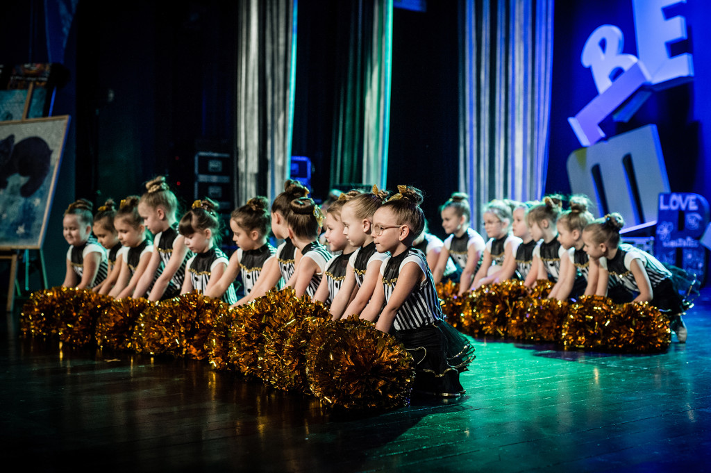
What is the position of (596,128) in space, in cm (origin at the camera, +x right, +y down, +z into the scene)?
(297, -133, 881)

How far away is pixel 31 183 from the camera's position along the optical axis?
693 centimetres

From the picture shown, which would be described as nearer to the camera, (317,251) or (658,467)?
(658,467)

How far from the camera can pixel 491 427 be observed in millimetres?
2488

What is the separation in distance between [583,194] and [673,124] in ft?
4.22

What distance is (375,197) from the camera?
3.38 metres

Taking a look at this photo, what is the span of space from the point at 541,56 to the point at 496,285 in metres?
4.31

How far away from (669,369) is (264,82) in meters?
4.84

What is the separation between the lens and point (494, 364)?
3.82m

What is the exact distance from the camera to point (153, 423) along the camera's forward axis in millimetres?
2547

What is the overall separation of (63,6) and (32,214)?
2.50m

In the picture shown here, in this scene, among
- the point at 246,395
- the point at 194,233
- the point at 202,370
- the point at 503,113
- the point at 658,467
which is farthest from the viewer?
the point at 503,113

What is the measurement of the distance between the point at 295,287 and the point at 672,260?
5539 millimetres

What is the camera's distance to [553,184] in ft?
31.0

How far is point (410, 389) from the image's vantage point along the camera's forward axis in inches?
111

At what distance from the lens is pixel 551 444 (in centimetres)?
228

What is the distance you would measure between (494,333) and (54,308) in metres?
2.96

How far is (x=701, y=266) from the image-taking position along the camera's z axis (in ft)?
25.7

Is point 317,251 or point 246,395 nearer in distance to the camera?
point 246,395

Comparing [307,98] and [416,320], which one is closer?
[416,320]

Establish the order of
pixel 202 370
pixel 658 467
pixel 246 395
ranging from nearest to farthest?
pixel 658 467 < pixel 246 395 < pixel 202 370

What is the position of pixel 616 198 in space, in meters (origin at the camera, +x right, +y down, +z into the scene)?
(3.18, -0.46, 8.73)

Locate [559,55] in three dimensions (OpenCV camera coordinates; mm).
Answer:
(2687, -2372, 9422)
